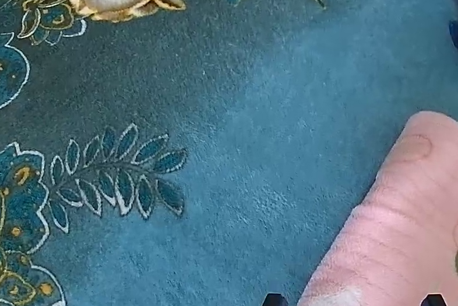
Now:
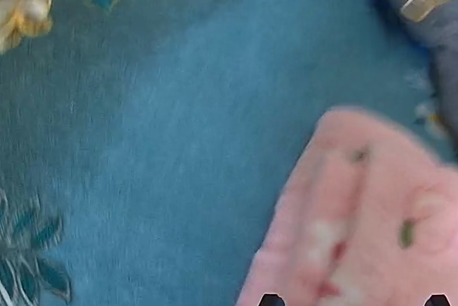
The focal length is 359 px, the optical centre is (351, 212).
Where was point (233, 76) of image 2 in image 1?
[337, 75]
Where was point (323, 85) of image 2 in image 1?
[408, 94]
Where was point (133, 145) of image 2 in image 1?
[253, 112]
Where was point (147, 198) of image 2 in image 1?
[260, 153]
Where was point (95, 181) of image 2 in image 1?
[218, 132]
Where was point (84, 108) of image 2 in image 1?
[214, 76]
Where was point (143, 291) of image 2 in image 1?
[245, 222]
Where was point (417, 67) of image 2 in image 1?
out of view
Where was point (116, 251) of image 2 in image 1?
[228, 188]
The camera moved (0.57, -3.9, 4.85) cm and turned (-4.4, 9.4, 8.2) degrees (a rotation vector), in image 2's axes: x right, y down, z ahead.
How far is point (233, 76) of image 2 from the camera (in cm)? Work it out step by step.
Match in image 1: (337, 75)
Lens distortion: too large to triangulate
Depth by eye ≈ 23.2 cm
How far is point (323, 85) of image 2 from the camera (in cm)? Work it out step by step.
Match in image 1: (408, 94)
Lens distortion: too large to triangulate
Depth by eye ≈ 27.3 cm
